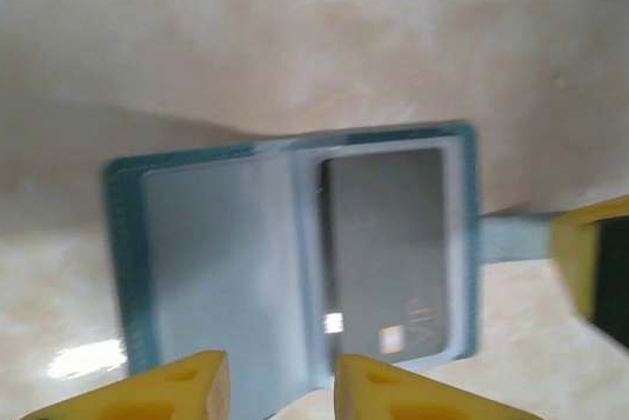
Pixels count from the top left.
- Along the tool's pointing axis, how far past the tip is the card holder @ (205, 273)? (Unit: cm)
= 6.6
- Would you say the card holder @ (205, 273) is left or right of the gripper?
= left
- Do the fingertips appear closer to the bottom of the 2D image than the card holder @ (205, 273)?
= yes
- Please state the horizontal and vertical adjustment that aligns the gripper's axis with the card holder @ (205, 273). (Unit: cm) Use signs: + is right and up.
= (-2.7, -2.0)
